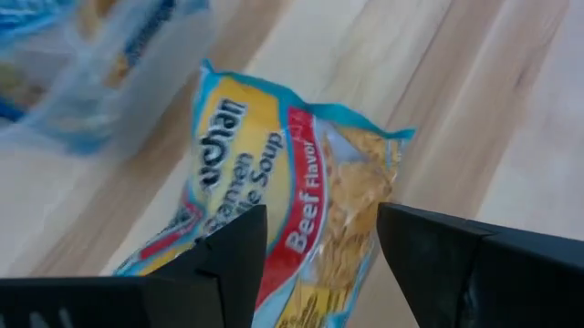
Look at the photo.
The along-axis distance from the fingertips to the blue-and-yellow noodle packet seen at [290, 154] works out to 0.035 m.
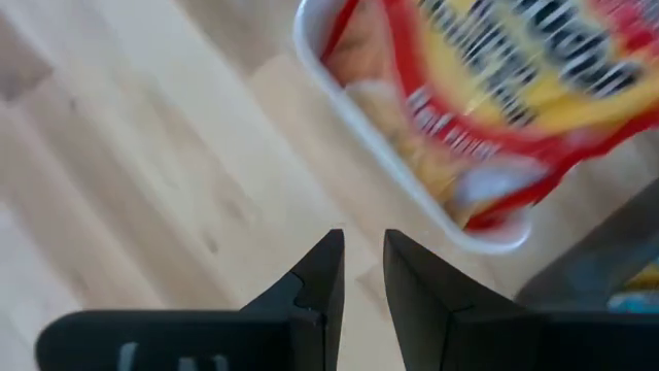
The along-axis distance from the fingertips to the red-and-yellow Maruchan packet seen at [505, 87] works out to 0.027 m.
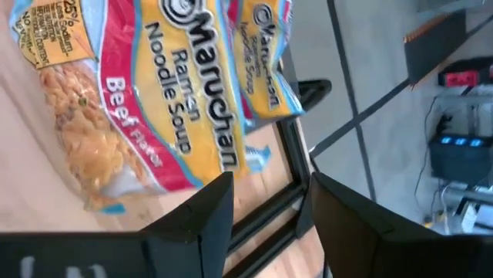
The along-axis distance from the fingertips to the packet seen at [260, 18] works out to 0.153 m.
